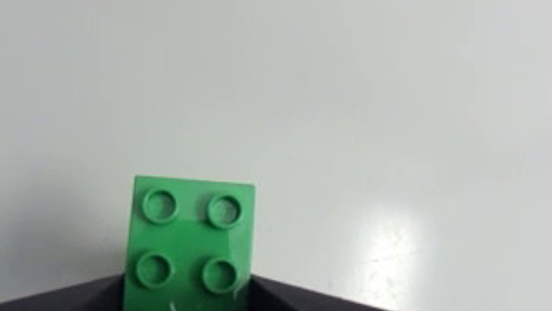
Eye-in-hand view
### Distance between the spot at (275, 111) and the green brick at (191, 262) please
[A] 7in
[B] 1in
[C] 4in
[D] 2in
[A] 7in

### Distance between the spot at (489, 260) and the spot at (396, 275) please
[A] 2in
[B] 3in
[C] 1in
[B] 3in

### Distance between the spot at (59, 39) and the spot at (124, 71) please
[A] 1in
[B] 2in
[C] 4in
[B] 2in

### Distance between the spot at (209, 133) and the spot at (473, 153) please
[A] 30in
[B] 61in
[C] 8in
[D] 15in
[C] 8in

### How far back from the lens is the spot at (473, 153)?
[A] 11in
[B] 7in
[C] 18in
[A] 11in

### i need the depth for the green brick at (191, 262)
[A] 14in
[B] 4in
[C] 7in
[B] 4in

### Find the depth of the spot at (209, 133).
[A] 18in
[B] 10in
[B] 10in

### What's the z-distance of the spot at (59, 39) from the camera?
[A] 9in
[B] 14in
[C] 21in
[A] 9in

